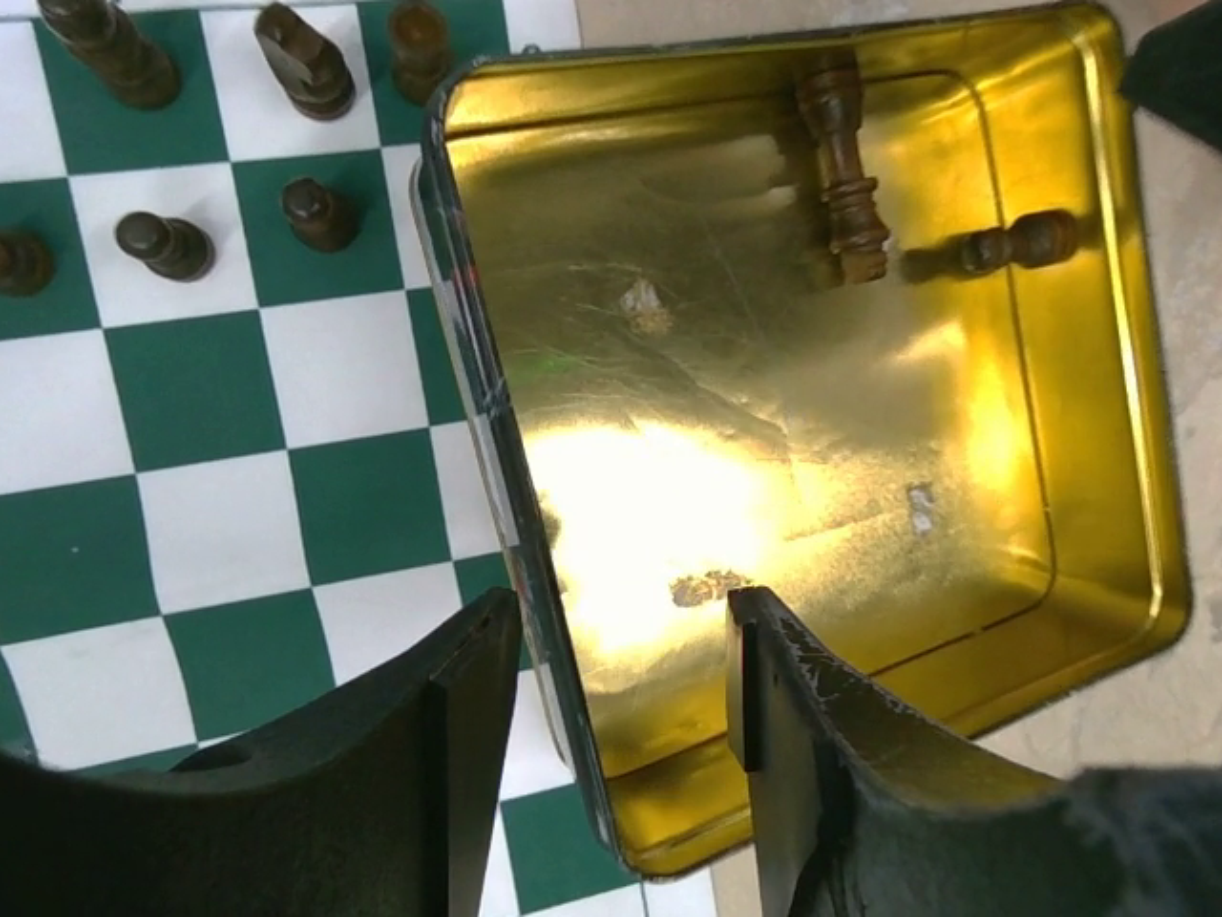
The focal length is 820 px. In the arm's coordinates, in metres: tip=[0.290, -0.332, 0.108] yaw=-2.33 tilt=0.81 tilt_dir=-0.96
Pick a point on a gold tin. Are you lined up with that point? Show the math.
Gold tin: pixel (881, 447)
Spot straight below the gripper: (587, 547)
Error right in the image ≈ 0.089 m
Error up in the image ≈ 0.027 m
Image right, in the arm's axes = (cos(yaw), sin(yaw)) = (cos(-2.33), sin(-2.33)) = (-0.688, -0.725)
Image up, in the arm's axes = (-sin(yaw), cos(yaw)) = (0.725, -0.688)
Move = error right × image right + error up × image up = 0.089 × (-0.688, -0.725) + 0.027 × (0.725, -0.688) = (-0.042, -0.083) m
New position = tip + move = (0.290, -0.332) + (-0.042, -0.083) = (0.248, -0.415) m
Length of the move = √((-0.042)² + (-0.083)²) = 0.093 m
Lined up (within 0.02 m)? 0.093 ≥ 0.02, so no
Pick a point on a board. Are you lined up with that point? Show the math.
Board: pixel (172, 514)
Spot straight below the gripper: (587, 547)
Error right in the image ≈ -0.106 m
Error up in the image ≈ 0.008 m
Image right, in the arm's axes = (cos(yaw), sin(yaw)) = (cos(-2.33), sin(-2.33)) = (-0.688, -0.725)
Image up, in the arm's axes = (-sin(yaw), cos(yaw)) = (0.725, -0.688)
Move = error right × image right + error up × image up = -0.106 × (-0.688, -0.725) + 0.008 × (0.725, -0.688) = (0.079, 0.071) m
New position = tip + move = (0.290, -0.332) + (0.079, 0.071) = (0.369, -0.261) m
Length of the move = √(0.079² + 0.071²) = 0.106 m
Lined up (within 0.02 m)? 0.106 ≥ 0.02, so no
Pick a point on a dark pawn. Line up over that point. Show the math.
Dark pawn: pixel (4, 258)
Spot straight below the gripper: (587, 547)
Error right in the image ≈ -0.134 m
Error up in the image ≈ 0.070 m
Image right, in the arm's axes = (cos(yaw), sin(yaw)) = (cos(-2.33), sin(-2.33)) = (-0.688, -0.725)
Image up, in the arm's axes = (-sin(yaw), cos(yaw)) = (0.725, -0.688)
Move = error right × image right + error up × image up = -0.134 × (-0.688, -0.725) + 0.070 × (0.725, -0.688) = (0.143, 0.049) m
New position = tip + move = (0.290, -0.332) + (0.143, 0.049) = (0.433, -0.283) m
Length of the move = √(0.143² + 0.049²) = 0.151 m
Lined up to begin with (within 0.02 m)? 0.151 ≥ 0.02, so no
